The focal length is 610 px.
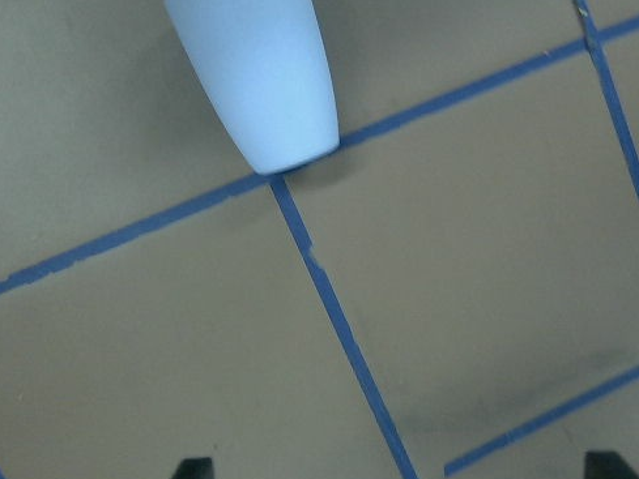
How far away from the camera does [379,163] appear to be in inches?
15.78

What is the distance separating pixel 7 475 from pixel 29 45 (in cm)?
26.6

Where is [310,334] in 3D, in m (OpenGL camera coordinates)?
(-0.006, -0.064, -0.405)

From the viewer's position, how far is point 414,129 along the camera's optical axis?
0.40 metres

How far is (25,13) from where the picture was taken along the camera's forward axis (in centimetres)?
36.6

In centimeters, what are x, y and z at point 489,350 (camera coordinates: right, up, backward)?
(12.0, -7.9, -42.3)

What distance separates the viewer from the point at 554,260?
1.387 ft

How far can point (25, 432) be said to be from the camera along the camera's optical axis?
0.39m

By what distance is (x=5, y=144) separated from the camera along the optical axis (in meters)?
0.37

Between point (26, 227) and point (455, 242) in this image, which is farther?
point (455, 242)

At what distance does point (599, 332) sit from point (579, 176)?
0.376ft

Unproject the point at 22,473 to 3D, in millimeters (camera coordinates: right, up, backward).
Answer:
(-187, -148, -389)

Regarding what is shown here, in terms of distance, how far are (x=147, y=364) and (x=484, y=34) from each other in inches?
12.18

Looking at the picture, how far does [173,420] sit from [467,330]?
20.7 cm

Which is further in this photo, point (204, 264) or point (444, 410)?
point (444, 410)

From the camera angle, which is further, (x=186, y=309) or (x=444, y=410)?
(x=444, y=410)

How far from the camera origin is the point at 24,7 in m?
0.37

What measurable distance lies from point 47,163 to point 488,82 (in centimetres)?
28.5

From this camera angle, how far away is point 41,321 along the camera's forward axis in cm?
38.3

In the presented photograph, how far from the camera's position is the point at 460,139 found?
1.332 feet

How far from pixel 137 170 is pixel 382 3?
0.19m
